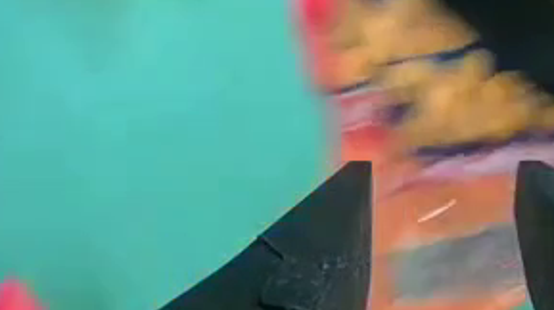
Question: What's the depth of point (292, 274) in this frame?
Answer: Depth: 0.070 metres.

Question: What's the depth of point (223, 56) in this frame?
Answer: Depth: 0.273 metres.

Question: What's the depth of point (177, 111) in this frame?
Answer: Depth: 0.272 metres.

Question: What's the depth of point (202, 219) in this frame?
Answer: Depth: 0.257 metres.

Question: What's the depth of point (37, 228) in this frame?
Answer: Depth: 0.277 metres.

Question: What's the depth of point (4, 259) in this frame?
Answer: Depth: 0.278 metres.

